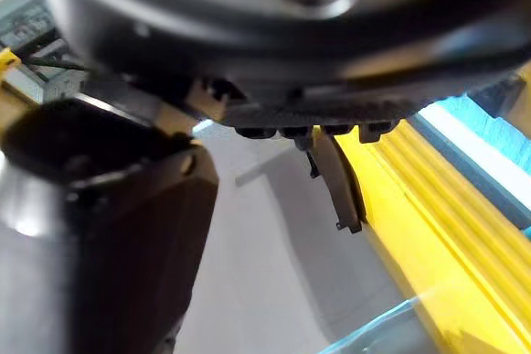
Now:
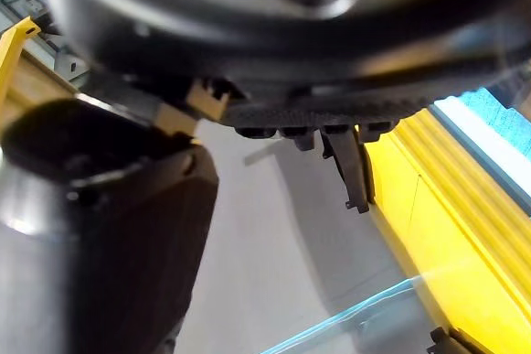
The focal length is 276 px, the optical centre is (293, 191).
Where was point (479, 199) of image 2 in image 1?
[464, 213]
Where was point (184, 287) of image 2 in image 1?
on the gripper
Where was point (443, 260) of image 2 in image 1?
[436, 278]
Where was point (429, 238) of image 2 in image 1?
[419, 255]
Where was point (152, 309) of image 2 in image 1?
on the gripper
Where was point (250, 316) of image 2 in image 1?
[246, 346]
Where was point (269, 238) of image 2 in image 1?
[263, 261]
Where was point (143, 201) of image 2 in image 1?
on the gripper
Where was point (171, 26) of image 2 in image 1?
on the gripper
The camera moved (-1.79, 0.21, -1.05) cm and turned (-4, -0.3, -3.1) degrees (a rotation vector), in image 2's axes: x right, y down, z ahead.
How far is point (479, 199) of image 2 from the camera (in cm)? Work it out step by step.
In image 1: (464, 213)
Lens distortion: small
Corrected for the turn = (464, 213) rotated by (4, 0.3, 3.1) degrees = (464, 203)
Disparity in x = 464 - 479 = -15 px
Pixels from centre = 464 - 293 = 171 px
Depth = (focal length * move right - pixels from centre * move ahead) / disparity = (276 * (-1.79) - 171 * (-1.05)) / (-15) = (-494.04 - (-179.55)) / (-15) = -314.49 / (-15) = 21.0 cm
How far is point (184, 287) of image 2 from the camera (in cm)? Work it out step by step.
In image 1: it moves with the camera, so can't triangulate
Depth by eye ~ 7.3 cm
